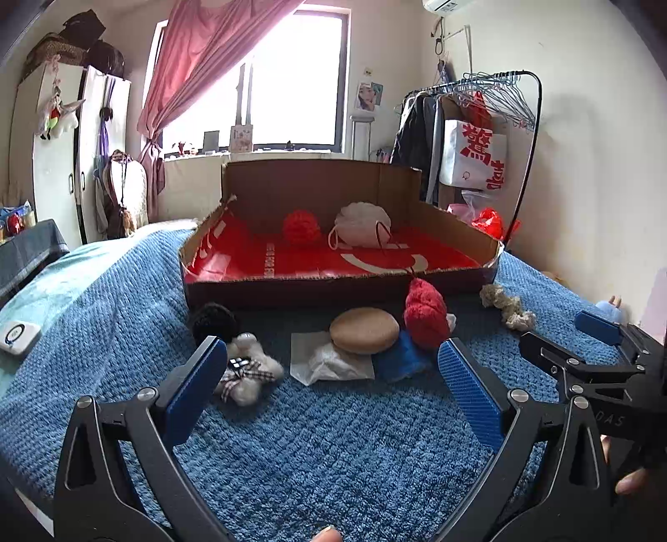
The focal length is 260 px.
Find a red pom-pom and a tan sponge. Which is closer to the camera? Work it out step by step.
Red pom-pom: pixel (300, 227), depth ≈ 38.4 cm
Tan sponge: pixel (364, 330), depth ≈ 19.3 cm
Comparison: 19.3 < 38.4
Closer to the camera: tan sponge
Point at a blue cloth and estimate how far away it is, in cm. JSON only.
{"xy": [399, 358], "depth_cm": 18.1}
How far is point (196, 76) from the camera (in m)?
1.377
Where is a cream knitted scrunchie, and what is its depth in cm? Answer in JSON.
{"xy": [506, 306], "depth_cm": 23.4}
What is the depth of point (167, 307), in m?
0.231
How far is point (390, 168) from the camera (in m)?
0.459
